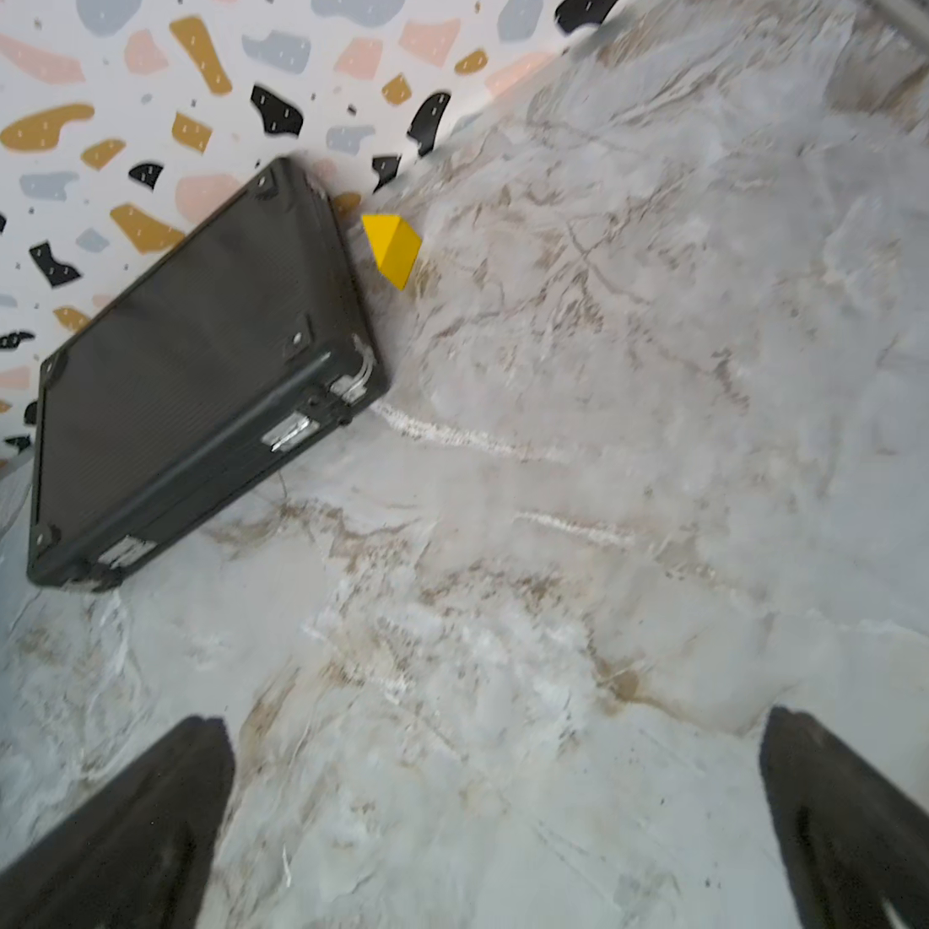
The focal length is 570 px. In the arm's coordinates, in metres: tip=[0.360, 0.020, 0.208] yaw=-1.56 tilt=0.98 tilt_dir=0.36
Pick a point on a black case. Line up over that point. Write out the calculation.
Black case: pixel (227, 361)
Going straight down, the gripper lands at: (699, 717)
Error right in the image: about -0.271 m
Error up in the image: about 0.200 m
Image right, in the arm's axes = (cos(yaw), sin(yaw)) = (cos(-1.56), sin(-1.56)) = (0.011, -1.000)
Image up, in the arm's axes = (-sin(yaw), cos(yaw)) = (1.000, 0.011)
Move = error right * image right + error up * image up = -0.271 * (0.011, -1.000) + 0.200 * (1.000, 0.011) = (0.197, 0.273) m
Goal = tip + move = (0.360, 0.020) + (0.197, 0.273) = (0.557, 0.293) m
Distance to move = sqrt(0.197^2 + 0.273^2) = 0.337 m
Already lined up (within 0.02 m)? 0.337 >= 0.02, so no
